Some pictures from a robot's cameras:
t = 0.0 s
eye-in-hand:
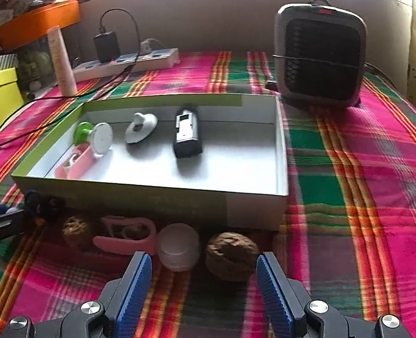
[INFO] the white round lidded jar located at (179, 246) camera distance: 14.8cm
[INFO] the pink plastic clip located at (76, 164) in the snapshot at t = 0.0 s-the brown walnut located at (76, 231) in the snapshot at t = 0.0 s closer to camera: the brown walnut
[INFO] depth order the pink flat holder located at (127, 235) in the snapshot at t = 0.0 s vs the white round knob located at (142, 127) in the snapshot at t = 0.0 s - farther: the white round knob
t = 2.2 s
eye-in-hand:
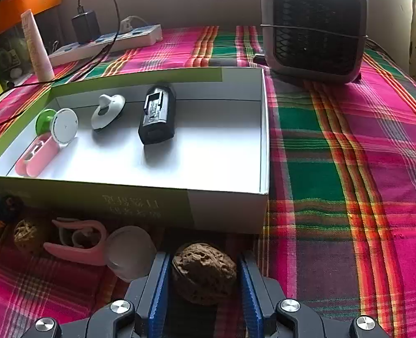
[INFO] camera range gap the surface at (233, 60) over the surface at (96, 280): 18.9cm
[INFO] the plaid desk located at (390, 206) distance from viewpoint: 14.1cm
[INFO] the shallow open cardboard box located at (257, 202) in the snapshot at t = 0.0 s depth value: 15.7cm
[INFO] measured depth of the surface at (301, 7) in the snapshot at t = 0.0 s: 24.8cm
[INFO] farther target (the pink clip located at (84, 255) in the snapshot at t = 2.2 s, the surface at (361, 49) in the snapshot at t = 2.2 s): the surface at (361, 49) in the snapshot at t = 2.2 s
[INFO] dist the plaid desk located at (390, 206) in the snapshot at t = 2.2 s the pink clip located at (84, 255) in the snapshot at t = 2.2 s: 19.5cm
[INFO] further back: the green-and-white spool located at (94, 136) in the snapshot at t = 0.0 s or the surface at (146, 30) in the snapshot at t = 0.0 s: the surface at (146, 30) in the snapshot at t = 0.0 s
